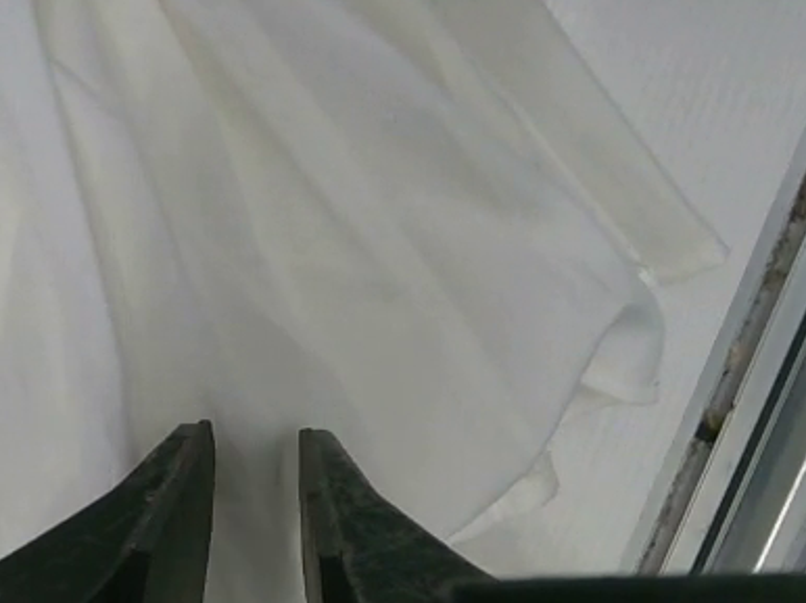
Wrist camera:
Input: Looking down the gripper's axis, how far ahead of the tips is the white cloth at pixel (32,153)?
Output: about 7.7 cm
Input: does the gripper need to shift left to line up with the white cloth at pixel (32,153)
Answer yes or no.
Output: yes
